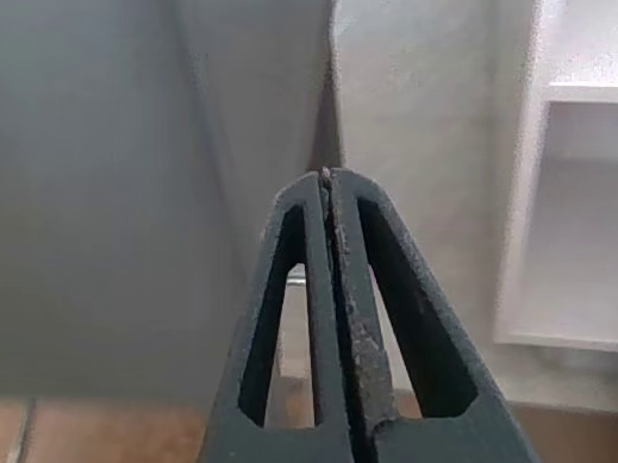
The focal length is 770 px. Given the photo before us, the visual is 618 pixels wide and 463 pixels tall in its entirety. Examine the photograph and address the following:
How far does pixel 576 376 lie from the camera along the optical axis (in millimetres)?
989

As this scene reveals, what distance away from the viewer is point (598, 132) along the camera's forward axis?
3.597 feet

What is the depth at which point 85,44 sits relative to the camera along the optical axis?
0.225 metres

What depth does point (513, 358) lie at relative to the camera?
101.3 cm

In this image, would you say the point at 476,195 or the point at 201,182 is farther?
the point at 476,195

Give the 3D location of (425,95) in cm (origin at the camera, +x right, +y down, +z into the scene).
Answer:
(21.7, -25.3, 144.1)

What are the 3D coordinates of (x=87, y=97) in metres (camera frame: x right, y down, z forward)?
(-0.069, -0.042, 0.237)

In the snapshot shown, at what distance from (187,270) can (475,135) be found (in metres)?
1.117

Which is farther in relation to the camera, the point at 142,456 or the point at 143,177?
the point at 142,456

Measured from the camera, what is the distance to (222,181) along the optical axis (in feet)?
0.939

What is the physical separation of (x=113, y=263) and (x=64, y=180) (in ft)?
0.141

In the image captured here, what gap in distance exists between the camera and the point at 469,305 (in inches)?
42.29

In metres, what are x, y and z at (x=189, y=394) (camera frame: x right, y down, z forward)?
(-0.055, 0.075, 0.352)

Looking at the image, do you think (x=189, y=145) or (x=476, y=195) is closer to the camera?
(x=189, y=145)

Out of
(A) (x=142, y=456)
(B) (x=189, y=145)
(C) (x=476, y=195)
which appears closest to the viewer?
(B) (x=189, y=145)

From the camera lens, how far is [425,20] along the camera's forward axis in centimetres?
163.0

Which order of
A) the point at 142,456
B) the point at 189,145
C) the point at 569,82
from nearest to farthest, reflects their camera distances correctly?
the point at 189,145
the point at 569,82
the point at 142,456

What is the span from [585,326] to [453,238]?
0.315 meters

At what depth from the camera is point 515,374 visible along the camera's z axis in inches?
39.20

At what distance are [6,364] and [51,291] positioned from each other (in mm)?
60

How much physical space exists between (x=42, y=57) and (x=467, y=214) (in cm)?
103.5

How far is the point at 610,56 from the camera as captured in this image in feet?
2.227

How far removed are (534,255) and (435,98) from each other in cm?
53.4
